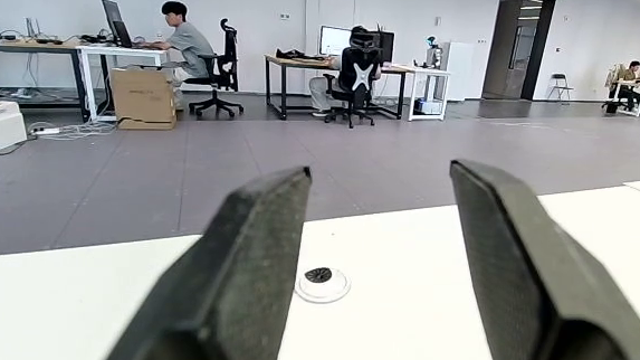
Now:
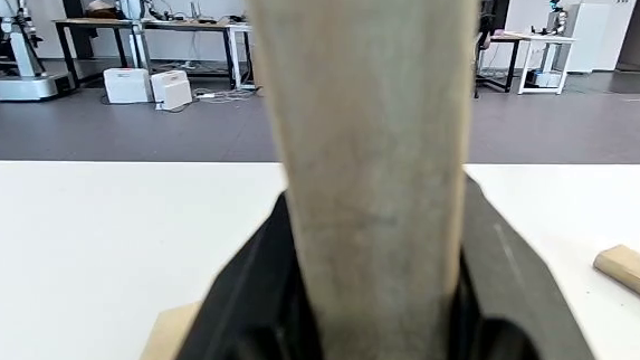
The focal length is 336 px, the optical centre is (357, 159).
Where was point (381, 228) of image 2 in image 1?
out of view
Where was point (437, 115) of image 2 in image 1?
moved
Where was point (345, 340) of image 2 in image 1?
out of view
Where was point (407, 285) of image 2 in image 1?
out of view
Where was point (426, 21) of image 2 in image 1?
moved
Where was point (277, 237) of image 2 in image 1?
on the gripper
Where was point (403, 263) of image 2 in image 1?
out of view
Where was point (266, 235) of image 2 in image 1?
on the gripper
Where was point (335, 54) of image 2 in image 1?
moved
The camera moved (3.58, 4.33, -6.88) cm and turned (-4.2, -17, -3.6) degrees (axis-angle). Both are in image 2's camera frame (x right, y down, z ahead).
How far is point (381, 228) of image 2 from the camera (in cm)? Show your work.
Match in image 1: out of view, so can't triangulate
Depth by eye ≈ 5.3 cm
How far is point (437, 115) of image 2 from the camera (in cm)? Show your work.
Match in image 1: it moved, so can't triangulate
Depth by eye ≈ 4.9 cm
